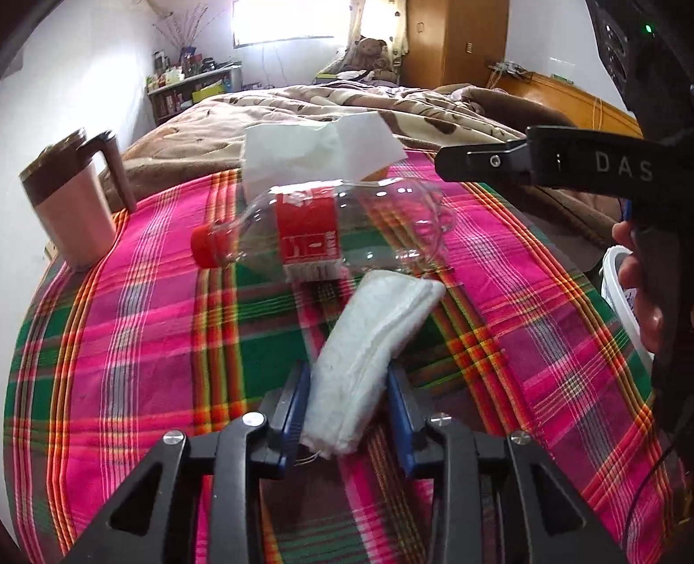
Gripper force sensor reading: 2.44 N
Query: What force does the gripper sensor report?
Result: The gripper sensor reports a force of 2.44 N.
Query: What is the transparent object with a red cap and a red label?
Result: It is a clear plastic bottle.
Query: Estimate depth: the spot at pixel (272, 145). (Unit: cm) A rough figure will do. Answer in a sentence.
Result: It's about 21 cm away.
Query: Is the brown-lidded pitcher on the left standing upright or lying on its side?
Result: The pitcher is standing upright.
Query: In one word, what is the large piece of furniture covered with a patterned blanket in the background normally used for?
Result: Sleeping
